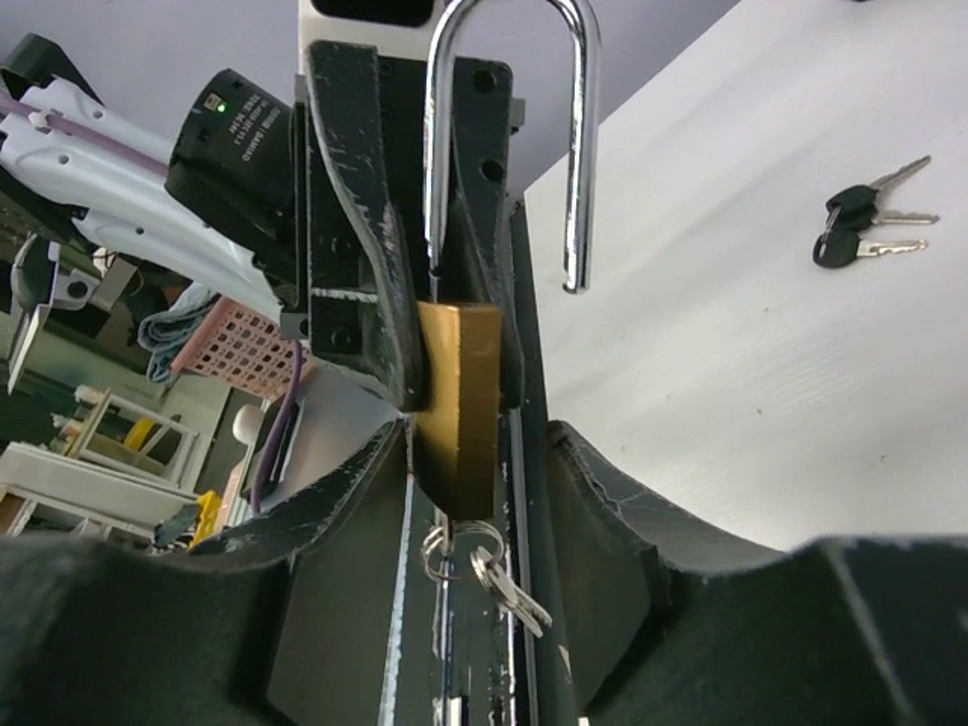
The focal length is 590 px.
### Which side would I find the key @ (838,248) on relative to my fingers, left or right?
Right.

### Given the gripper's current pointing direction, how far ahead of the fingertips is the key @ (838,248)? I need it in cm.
Around 17.6cm.

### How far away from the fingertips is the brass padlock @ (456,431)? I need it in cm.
Around 3.2cm.

